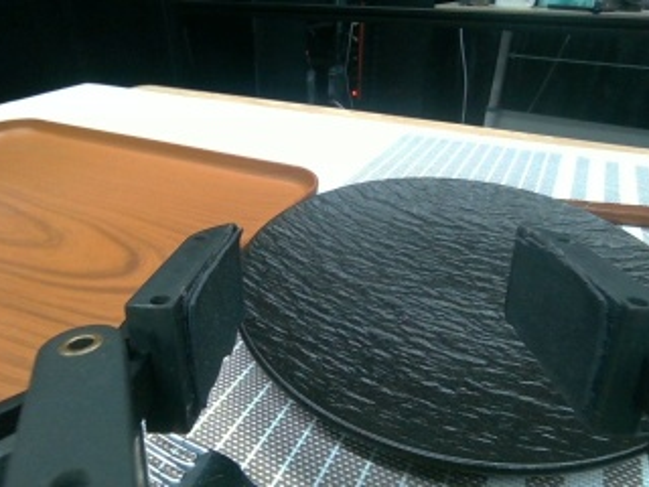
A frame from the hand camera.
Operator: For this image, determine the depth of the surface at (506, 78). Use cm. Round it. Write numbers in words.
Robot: one hundred fifty-five centimetres
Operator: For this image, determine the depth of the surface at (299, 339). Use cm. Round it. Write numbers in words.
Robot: eighteen centimetres
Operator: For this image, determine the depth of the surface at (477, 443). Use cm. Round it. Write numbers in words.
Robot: thirteen centimetres
